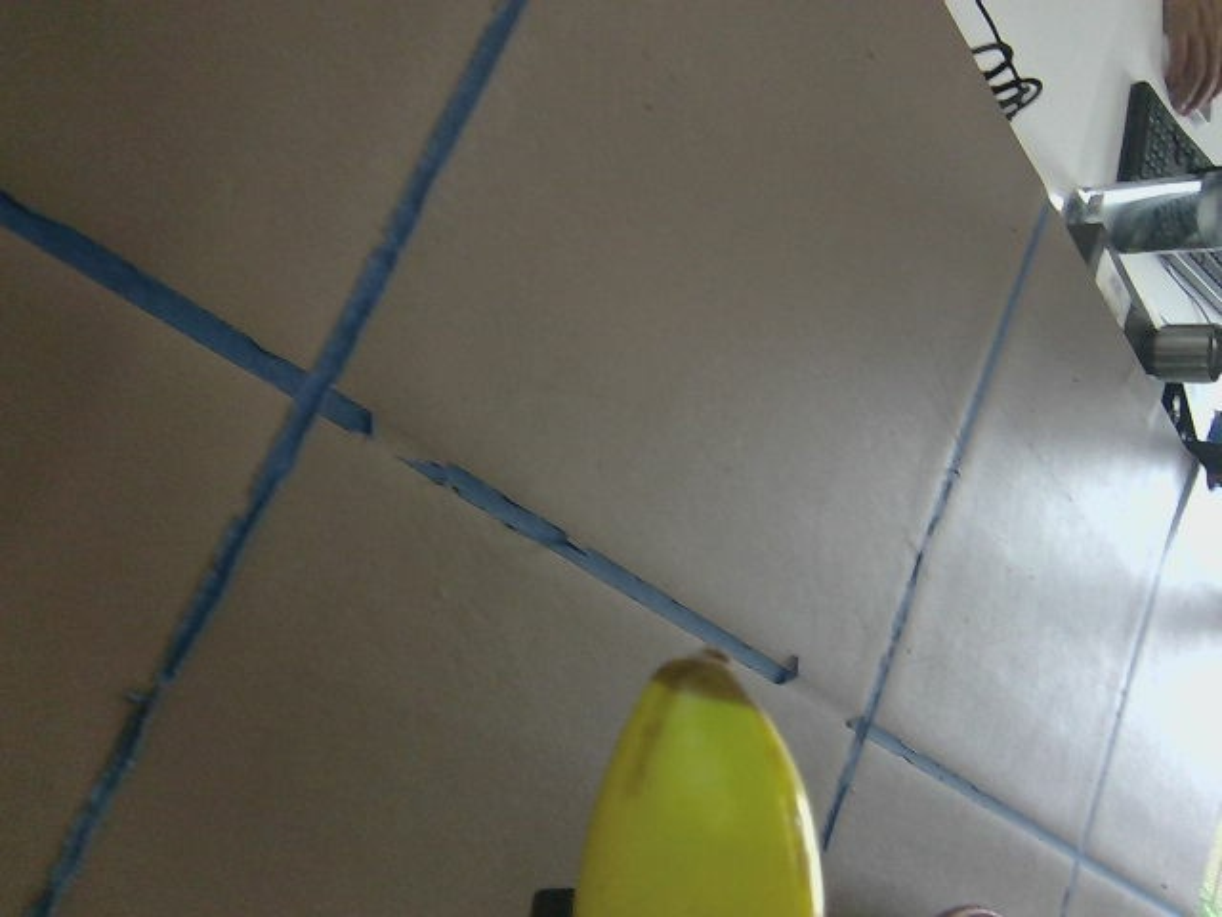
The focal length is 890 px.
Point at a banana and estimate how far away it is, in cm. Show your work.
Pixel: (701, 826)
Edge pixels: (604, 784), (800, 784)
Apparent span = 800 - 604 = 196 px
Physical span ≈ 5.0 cm
Distance = focal length · physical span / apparent span = 890 · 5.0 / 196 = 22.7 cm
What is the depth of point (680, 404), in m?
0.423
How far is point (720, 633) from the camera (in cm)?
45.7
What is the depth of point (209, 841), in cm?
29.9
